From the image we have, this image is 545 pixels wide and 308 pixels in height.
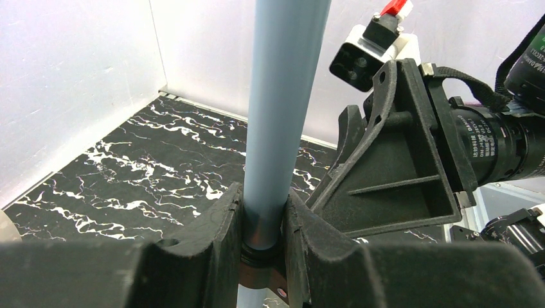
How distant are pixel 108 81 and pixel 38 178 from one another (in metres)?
0.236

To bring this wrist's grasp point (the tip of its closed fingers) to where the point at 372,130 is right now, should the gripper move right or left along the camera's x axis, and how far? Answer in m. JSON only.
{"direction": "right", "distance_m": 0.061}

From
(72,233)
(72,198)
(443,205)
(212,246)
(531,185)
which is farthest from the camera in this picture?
(531,185)

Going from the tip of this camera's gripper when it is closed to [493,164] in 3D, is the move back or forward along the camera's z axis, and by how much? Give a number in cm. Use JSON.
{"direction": "forward", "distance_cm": 2.3}

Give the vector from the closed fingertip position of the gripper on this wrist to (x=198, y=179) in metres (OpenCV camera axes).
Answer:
(-0.130, 0.026, 0.388)

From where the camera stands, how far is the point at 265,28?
7.2 centimetres

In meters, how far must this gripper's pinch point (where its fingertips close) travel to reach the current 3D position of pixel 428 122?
0.098

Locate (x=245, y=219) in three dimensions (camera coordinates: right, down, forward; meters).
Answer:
(-0.009, 0.027, 0.118)

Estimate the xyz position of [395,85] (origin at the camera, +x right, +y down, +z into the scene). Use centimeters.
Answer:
(7.4, -4.1, 15.9)

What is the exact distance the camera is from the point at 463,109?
18.3cm

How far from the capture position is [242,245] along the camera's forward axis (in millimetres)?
123

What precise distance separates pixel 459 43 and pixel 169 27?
23.90 inches

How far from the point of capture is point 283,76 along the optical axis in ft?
0.253

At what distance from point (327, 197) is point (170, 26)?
66.7 centimetres

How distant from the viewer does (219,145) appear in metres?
0.614

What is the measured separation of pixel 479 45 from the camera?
0.470 meters

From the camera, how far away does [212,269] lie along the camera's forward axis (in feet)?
0.209

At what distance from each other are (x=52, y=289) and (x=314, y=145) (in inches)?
24.97

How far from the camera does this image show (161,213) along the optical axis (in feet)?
1.552

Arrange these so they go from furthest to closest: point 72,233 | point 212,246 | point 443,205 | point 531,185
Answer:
1. point 531,185
2. point 72,233
3. point 443,205
4. point 212,246

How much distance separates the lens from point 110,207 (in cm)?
47.0

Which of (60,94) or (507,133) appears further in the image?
(60,94)

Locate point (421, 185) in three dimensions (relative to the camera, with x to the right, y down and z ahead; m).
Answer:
(0.085, 0.016, 0.153)

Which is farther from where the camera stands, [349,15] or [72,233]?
[349,15]

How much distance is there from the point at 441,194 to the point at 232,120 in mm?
585

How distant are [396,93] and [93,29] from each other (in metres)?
0.590

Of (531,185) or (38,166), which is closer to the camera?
(38,166)
